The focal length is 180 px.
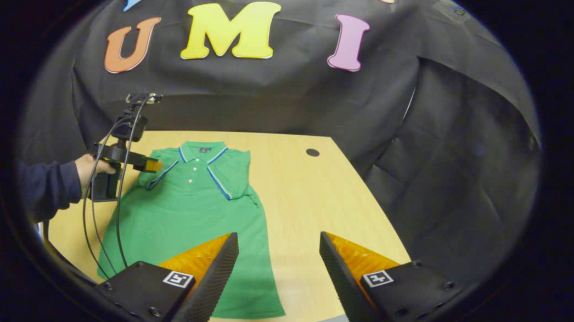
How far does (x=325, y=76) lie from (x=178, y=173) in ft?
2.14

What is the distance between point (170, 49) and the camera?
1.365 ft

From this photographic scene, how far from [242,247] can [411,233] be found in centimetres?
92.6

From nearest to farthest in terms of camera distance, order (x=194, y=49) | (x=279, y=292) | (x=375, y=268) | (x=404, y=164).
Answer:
(x=375, y=268) → (x=279, y=292) → (x=194, y=49) → (x=404, y=164)

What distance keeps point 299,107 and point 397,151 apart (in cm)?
58.2

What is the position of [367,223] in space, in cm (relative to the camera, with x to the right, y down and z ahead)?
(21.5, 18.7, 40.3)

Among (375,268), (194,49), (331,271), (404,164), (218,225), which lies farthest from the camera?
(404,164)

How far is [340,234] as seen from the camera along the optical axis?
37.0 cm

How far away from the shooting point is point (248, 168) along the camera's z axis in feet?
1.75

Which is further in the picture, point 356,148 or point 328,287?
point 356,148

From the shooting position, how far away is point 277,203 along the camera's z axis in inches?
16.90

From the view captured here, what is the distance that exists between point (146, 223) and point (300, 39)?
2.614 feet

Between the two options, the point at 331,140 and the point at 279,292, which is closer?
the point at 279,292

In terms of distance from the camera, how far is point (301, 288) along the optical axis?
242 millimetres

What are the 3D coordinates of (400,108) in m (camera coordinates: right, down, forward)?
(0.572, -0.293, 0.708)

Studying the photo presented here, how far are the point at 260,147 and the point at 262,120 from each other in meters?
0.14

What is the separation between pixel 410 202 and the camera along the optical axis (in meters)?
0.75

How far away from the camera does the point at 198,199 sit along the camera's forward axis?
390mm

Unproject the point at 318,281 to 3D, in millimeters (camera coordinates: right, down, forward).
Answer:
(66, 264, 259)

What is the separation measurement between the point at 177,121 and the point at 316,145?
0.61m

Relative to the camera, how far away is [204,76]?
1.746 feet

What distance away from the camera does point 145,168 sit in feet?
0.91

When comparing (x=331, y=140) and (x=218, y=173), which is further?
(x=331, y=140)
